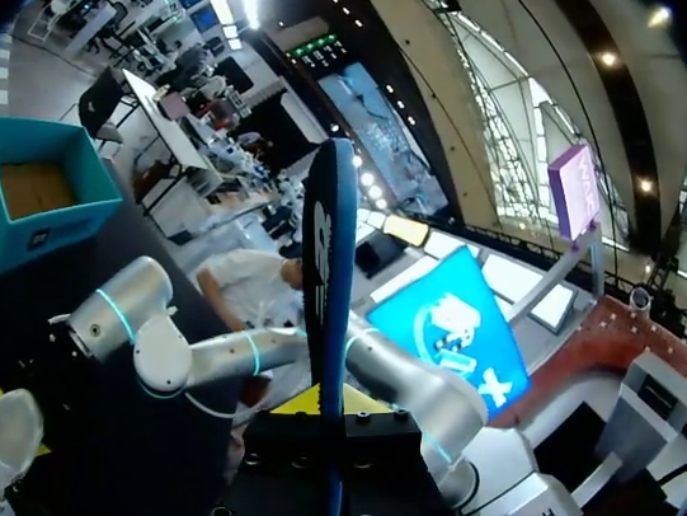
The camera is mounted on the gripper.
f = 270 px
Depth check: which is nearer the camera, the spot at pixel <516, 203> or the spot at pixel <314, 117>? the spot at pixel <516, 203>
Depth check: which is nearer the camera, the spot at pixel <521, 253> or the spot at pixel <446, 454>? the spot at pixel <446, 454>
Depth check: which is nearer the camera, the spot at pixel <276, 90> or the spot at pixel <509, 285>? the spot at pixel <509, 285>
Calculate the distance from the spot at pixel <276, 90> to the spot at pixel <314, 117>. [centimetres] 124cm
